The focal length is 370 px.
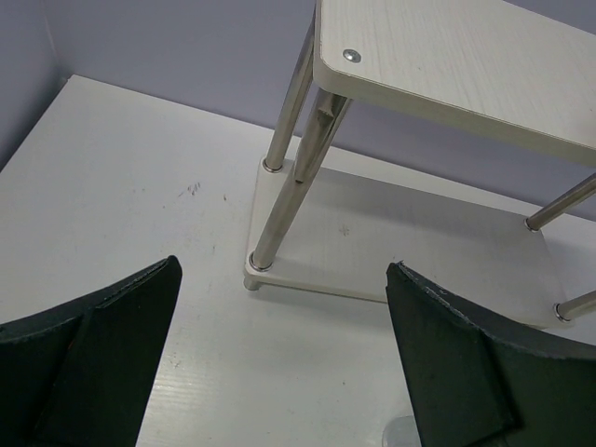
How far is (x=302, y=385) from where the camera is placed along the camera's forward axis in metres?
0.449

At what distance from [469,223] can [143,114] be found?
56.6cm

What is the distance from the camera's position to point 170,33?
1.773 feet

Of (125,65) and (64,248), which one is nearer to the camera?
(64,248)

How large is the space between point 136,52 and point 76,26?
0.286 ft

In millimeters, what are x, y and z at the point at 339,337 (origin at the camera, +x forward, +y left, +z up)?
(494, -58, -152)

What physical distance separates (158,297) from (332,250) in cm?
37.1

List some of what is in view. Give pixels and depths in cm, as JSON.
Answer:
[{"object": "shelf", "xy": [447, 56], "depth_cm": 25.7}]

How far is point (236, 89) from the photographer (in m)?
0.610

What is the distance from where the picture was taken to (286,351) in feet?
1.526

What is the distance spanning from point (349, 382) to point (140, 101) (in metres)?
0.552

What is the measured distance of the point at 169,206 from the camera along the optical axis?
0.528 metres

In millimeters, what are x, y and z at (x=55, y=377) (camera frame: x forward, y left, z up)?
(74, 50, -31)

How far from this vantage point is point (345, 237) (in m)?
0.502

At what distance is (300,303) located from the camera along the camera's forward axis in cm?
50.5

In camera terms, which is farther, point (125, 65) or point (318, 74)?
point (125, 65)

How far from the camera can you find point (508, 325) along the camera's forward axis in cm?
8.4

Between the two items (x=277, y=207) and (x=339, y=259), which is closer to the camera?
(x=277, y=207)
